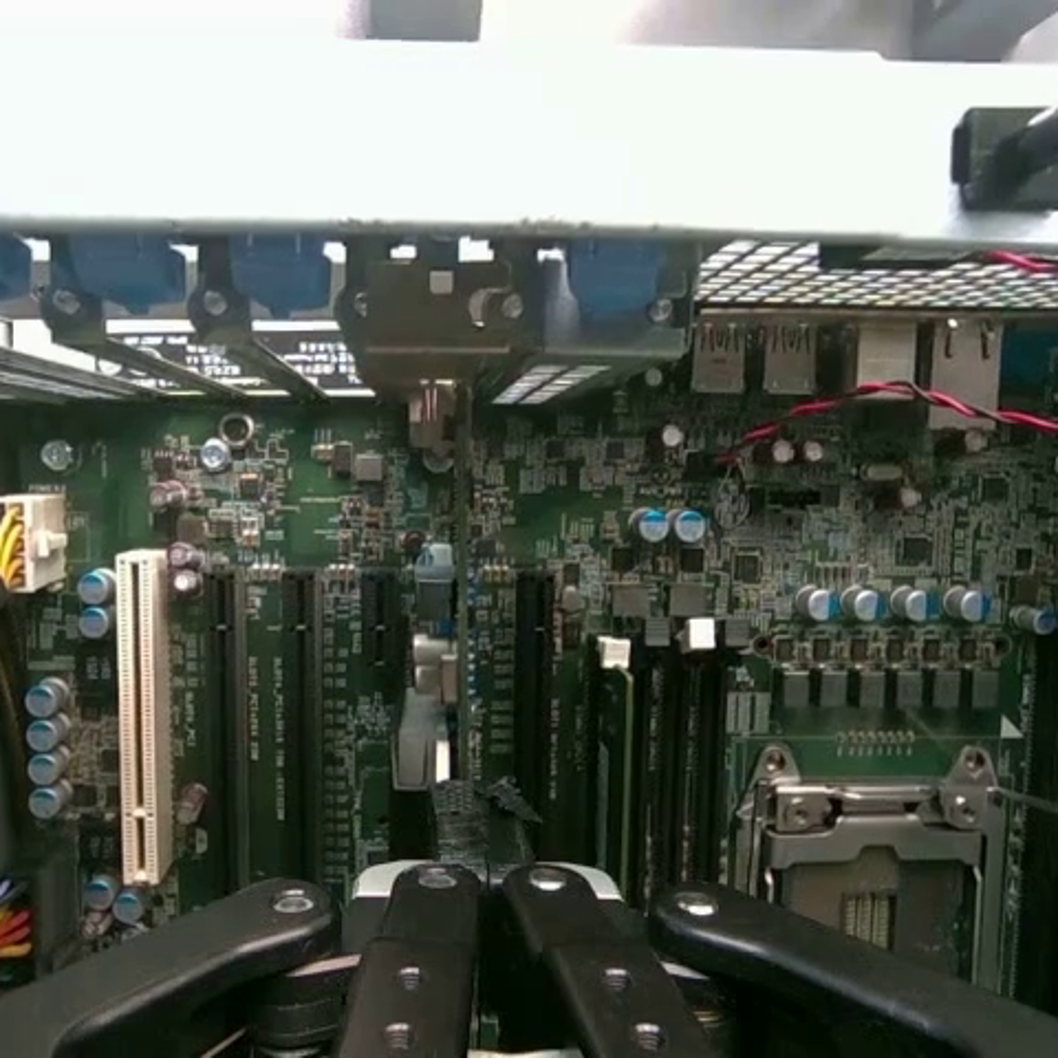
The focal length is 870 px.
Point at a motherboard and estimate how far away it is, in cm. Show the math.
Location: (693, 651)
Endpoints: (28, 612), (1034, 663)
Size in pixels = √((1034 − 28)² + (663 − 612)²) = 1007 px
Actual size ≈ 27.4 cm
Distance = focal length × actual size ÷ size in pixels = 870 × 27.4 ÷ 1007 = 23.7 cm
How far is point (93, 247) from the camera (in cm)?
10.3
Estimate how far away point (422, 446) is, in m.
0.225
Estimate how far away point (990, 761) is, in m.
0.238
